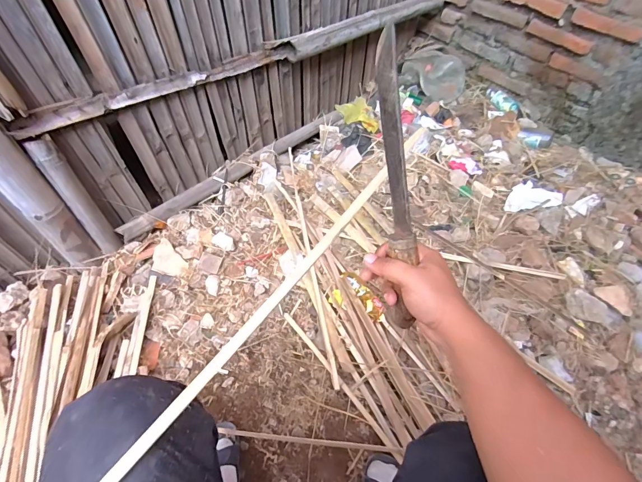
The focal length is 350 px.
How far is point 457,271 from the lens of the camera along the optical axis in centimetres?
95.8

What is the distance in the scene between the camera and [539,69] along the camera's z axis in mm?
1275

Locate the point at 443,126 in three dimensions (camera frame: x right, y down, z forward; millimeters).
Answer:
(449, -418, 1291)

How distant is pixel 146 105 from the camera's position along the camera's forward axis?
834 millimetres

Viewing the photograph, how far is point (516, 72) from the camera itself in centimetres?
133.1

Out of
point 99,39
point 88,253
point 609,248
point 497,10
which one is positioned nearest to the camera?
point 99,39

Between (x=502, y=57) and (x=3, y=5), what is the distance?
1473 mm

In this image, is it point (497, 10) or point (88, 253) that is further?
point (497, 10)

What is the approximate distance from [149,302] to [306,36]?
2.704 feet

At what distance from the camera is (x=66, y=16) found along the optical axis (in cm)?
64.9

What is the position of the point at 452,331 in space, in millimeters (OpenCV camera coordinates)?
(132, 91, 353)

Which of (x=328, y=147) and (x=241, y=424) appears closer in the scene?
(x=241, y=424)

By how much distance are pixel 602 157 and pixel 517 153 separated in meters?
0.30

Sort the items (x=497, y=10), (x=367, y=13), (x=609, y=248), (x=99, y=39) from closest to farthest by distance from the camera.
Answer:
(x=99, y=39) → (x=609, y=248) → (x=367, y=13) → (x=497, y=10)

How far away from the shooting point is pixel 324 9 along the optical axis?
1.04 meters

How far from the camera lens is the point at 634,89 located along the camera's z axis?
3.650ft

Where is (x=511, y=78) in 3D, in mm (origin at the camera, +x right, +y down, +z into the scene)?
(731, -622, 1350)

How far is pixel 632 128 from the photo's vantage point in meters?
1.18

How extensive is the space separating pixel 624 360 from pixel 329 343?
698mm

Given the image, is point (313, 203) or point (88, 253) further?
point (313, 203)

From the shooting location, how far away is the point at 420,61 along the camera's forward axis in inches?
56.41

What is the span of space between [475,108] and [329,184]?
0.68 meters

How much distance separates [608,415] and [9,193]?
4.405 ft
